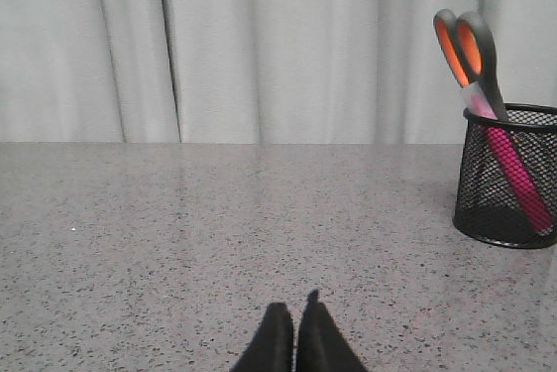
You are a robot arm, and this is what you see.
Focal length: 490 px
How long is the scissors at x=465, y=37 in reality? From one end to the other, the scissors at x=465, y=37 is roughly 0.079m.
